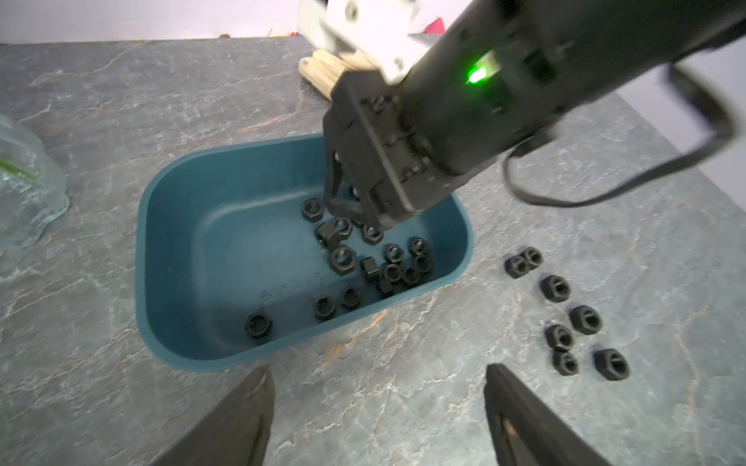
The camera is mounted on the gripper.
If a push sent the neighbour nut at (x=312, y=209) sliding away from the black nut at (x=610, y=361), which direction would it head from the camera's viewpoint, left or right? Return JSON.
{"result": "left"}
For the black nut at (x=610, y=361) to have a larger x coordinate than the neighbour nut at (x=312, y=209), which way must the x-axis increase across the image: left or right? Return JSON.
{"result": "right"}
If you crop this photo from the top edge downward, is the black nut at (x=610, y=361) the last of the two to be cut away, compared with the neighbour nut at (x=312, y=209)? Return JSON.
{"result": "yes"}
